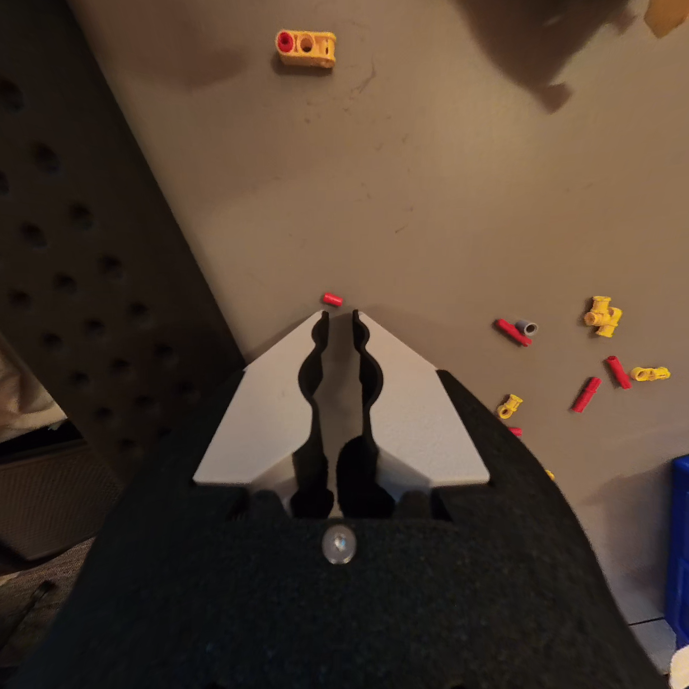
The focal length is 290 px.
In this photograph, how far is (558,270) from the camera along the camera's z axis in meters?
0.153

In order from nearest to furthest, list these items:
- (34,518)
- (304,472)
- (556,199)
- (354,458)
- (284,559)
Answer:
(284,559), (304,472), (556,199), (354,458), (34,518)

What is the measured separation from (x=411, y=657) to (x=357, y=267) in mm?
138

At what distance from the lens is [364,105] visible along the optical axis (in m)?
0.127

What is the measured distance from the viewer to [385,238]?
14.6cm

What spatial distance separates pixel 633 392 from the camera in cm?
17.9

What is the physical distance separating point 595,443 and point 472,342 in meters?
0.117

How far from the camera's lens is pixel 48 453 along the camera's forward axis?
0.210 metres

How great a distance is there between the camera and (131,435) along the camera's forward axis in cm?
15.7

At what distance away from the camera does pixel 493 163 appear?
0.444ft

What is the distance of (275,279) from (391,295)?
0.204 feet

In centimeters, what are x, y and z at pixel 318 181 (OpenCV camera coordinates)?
(-1.2, -7.7, 13.6)

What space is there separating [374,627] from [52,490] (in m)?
0.293

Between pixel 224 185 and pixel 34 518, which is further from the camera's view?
pixel 34 518

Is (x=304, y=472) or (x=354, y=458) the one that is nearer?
(x=304, y=472)

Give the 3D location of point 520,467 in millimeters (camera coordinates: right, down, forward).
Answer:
(40, 28, 66)

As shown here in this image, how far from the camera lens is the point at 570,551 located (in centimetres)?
5.2

